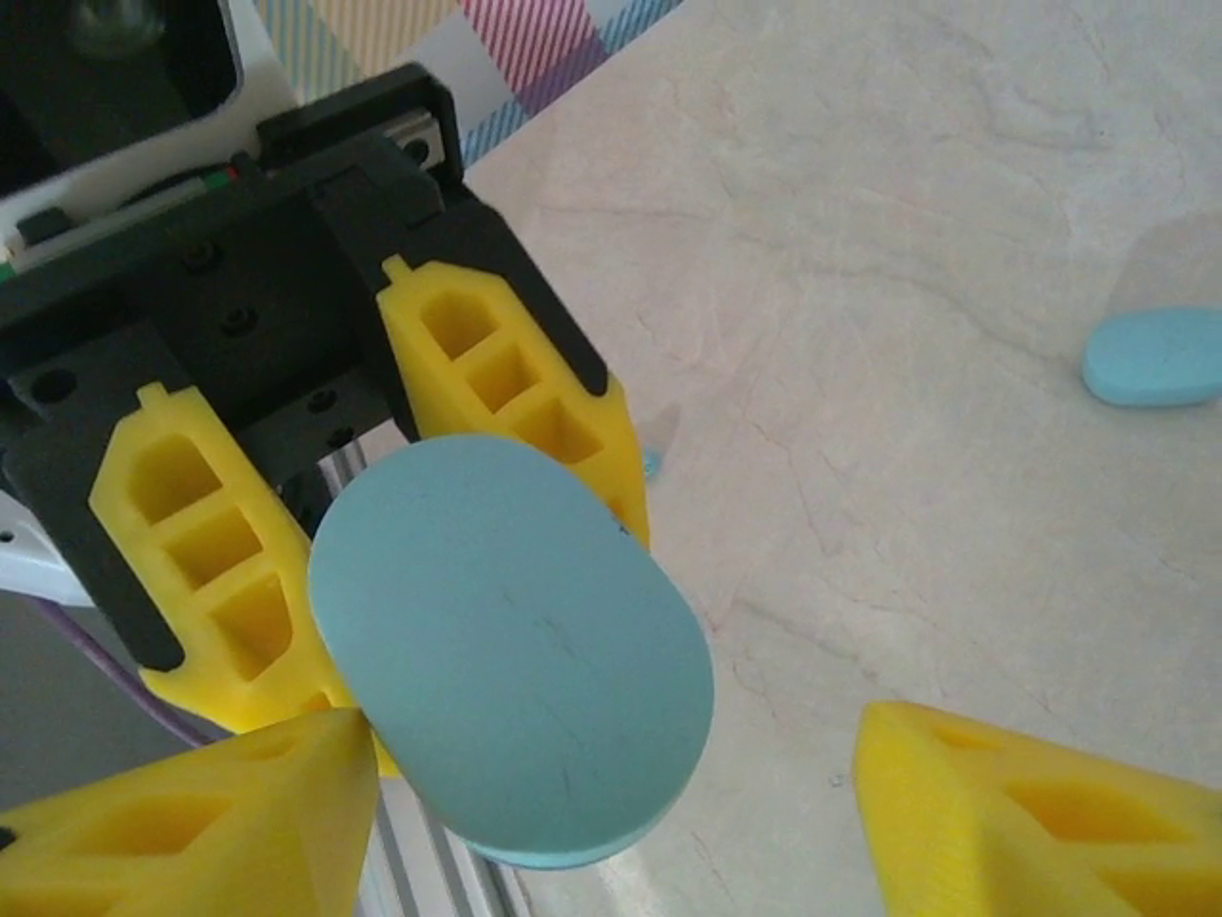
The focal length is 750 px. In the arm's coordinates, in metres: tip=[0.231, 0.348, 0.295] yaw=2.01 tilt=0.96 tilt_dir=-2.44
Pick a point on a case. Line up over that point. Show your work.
Case: pixel (510, 652)
Spot straight below the gripper: (614, 744)
Gap right in the image ≈ -0.009 m
Gap up in the image ≈ 0.011 m
Image right, in the arm's axes = (cos(yaw), sin(yaw)) = (cos(2.01), sin(2.01)) = (-0.425, 0.905)
Image up, in the arm's axes = (-sin(yaw), cos(yaw)) = (-0.905, -0.425)
Move = gap right × image right + gap up × image up = -0.009 × (-0.425, 0.905) + 0.011 × (-0.905, -0.425) = (-0.006, -0.013) m
Goal = tip + move = (0.231, 0.348) + (-0.006, -0.013) = (0.225, 0.335) m
Length of the move = √((-0.006)² + (-0.013)²) = 0.014 m
Lined up already (within 0.02 m)? 0.014 < 0.02, so yes
